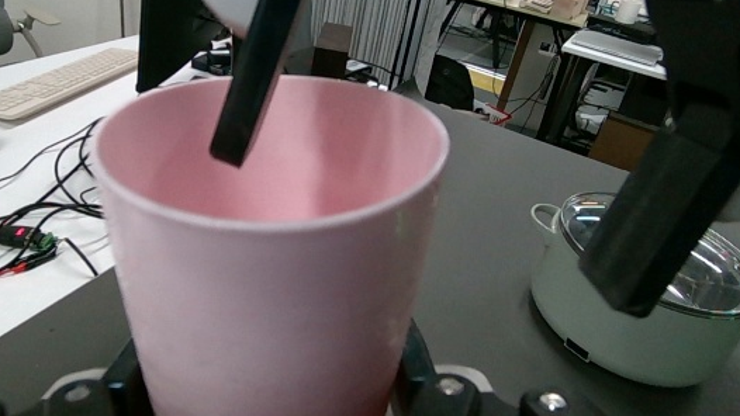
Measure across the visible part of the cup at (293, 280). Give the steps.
True size ≈ 5.4 cm
Edge pixels: (120, 280), (418, 280)
Apparent size = 418 - 120 = 298 px
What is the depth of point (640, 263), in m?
0.130
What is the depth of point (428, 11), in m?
1.281
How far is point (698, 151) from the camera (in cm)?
12.1
